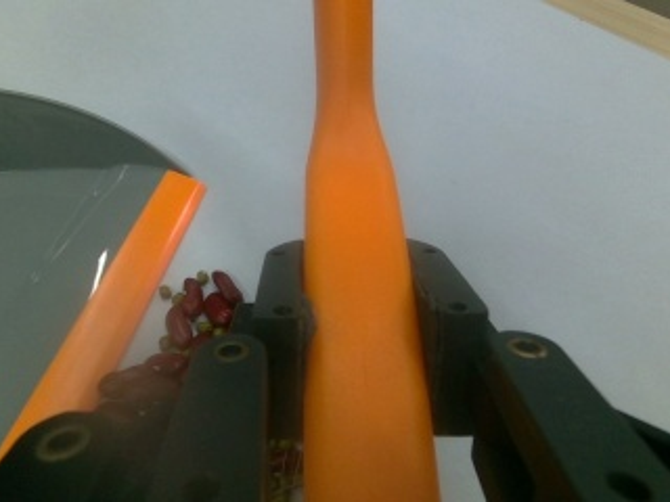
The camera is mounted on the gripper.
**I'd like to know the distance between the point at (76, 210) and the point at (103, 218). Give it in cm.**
Approx. 1.2 cm

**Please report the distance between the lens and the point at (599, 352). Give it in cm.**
Approx. 16.4 cm

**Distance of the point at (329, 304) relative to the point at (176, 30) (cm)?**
Approx. 22.4 cm

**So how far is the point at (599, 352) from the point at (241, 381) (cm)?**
Approx. 14.7 cm

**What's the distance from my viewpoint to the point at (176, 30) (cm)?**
Approx. 24.7 cm

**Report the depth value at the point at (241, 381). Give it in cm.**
Approx. 6.4 cm

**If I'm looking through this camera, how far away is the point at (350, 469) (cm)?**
Approx. 7.1 cm

